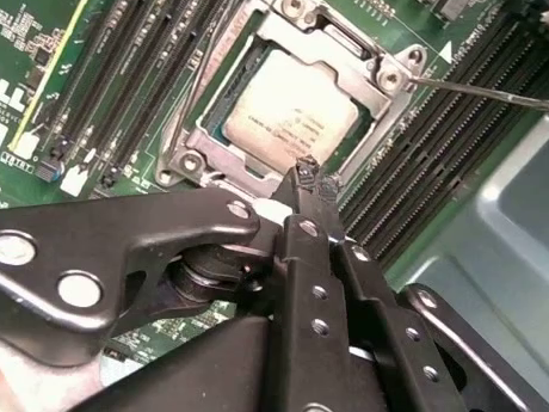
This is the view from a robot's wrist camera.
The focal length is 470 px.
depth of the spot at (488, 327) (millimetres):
173
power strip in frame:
No
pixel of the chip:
(289, 117)
